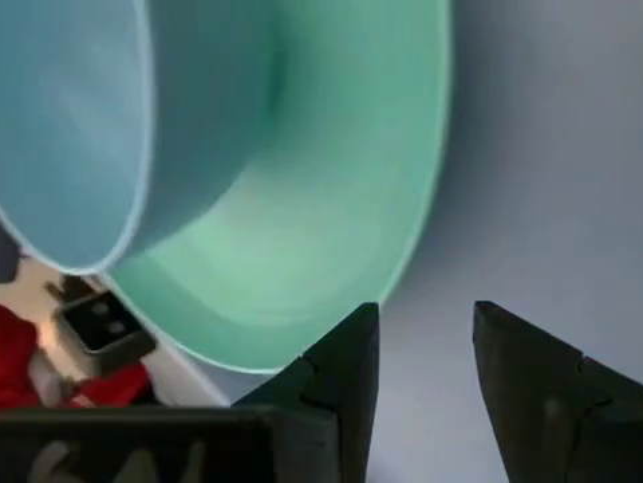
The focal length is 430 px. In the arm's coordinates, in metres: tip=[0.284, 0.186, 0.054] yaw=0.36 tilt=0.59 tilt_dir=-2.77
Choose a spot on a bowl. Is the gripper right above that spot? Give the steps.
Bowl: pixel (110, 87)
Going straight down, the gripper lands at: (503, 248)
Gap right in the image ≈ -0.161 m
Gap up in the image ≈ 0.053 m
Image right, in the arm's axes = (cos(yaw), sin(yaw)) = (cos(0.36), sin(0.36)) = (0.936, 0.352)
Image up, in the arm's axes = (-sin(yaw), cos(yaw)) = (-0.352, 0.936)
Move = gap right × image right + gap up × image up = -0.161 × (0.936, 0.352) + 0.053 × (-0.352, 0.936) = (-0.169, -0.007) m
Goal = tip + move = (0.284, 0.186) + (-0.169, -0.007) = (0.115, 0.179) m
Distance to move = √((-0.169)² + (-0.007)²) = 0.169 m
Lined up (within 0.02 m)? 0.169 ≥ 0.02, so no
